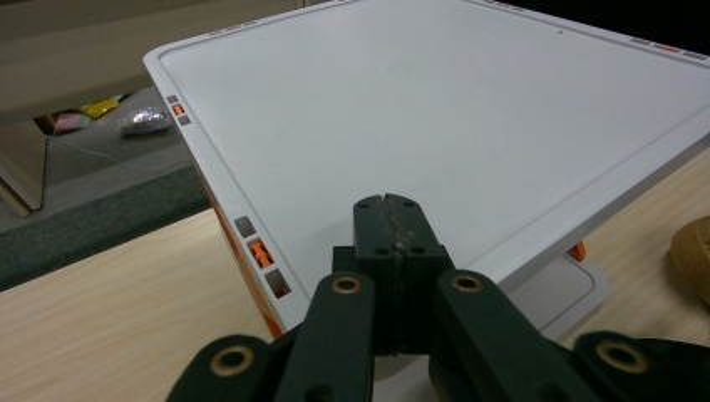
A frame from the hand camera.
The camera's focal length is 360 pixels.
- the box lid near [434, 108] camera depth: 0.17 m.
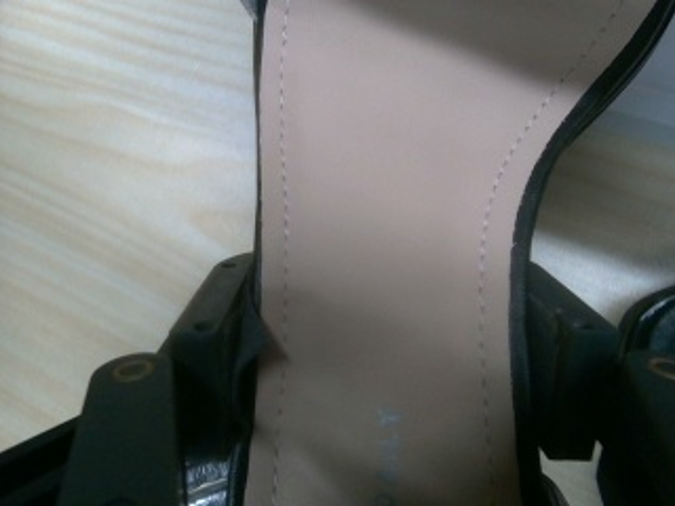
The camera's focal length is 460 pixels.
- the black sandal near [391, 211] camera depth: 0.08 m.
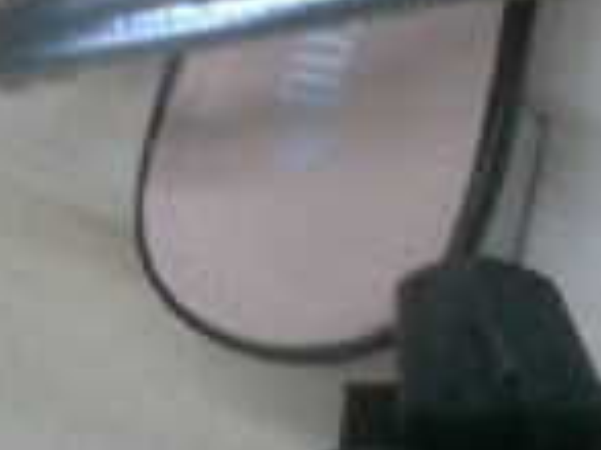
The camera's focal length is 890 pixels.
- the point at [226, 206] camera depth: 0.15 m.
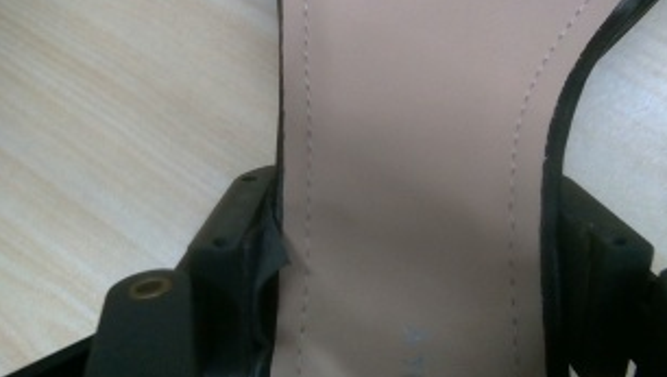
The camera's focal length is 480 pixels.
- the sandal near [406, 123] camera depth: 0.08 m.
